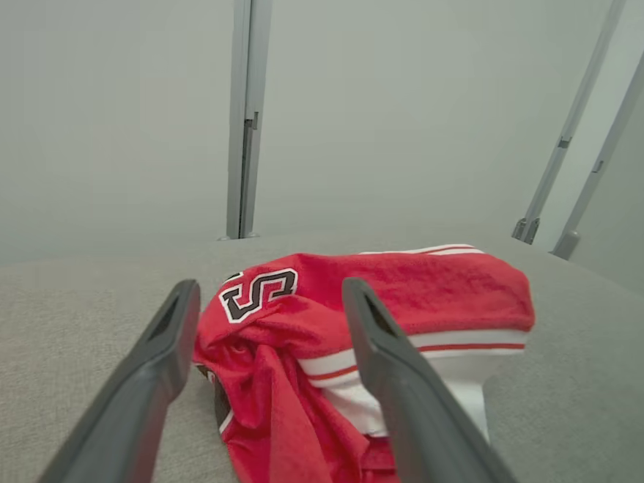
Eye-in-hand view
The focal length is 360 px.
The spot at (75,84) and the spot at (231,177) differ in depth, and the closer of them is the spot at (75,84).
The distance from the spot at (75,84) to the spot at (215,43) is 24.9 cm.
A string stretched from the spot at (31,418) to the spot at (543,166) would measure 141.4 cm.
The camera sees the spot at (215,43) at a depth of 64.1 cm.
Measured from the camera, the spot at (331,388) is 20.5 cm away.
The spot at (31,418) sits 19.5 cm from the camera.
